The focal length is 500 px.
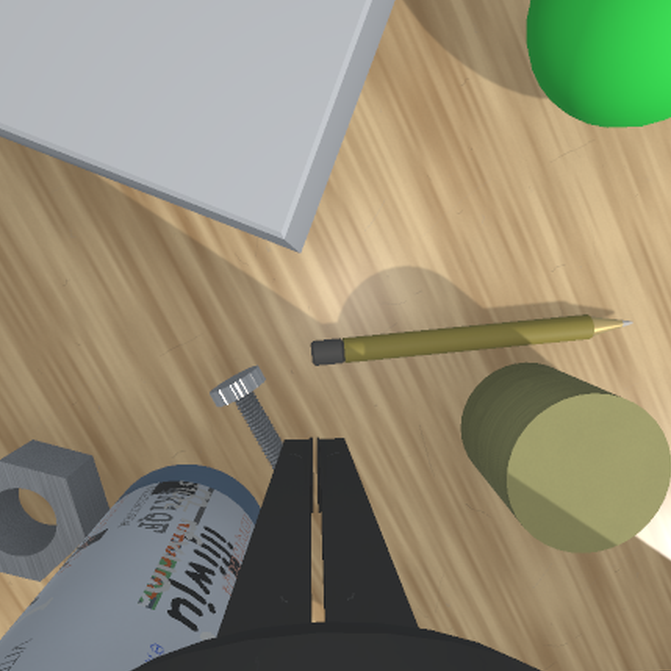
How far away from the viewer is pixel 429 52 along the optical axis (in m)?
0.169

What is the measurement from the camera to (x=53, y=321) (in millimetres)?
176

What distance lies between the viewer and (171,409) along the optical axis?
0.599ft

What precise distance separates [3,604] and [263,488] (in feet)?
0.361

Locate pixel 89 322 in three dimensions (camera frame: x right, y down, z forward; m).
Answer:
(-0.088, -0.005, 0.177)

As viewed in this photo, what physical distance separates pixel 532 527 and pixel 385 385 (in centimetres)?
6.7

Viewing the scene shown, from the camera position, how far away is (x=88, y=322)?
17.7cm

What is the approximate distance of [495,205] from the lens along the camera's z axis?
177mm

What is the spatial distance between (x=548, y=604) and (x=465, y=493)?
6.0 cm

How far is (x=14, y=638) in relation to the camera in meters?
0.103

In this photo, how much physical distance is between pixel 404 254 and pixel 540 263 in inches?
1.97

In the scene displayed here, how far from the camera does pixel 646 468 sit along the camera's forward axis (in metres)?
0.144

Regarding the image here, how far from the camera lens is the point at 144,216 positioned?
173 mm

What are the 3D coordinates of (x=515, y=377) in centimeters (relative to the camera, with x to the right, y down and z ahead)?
(6.2, 1.4, 17.1)
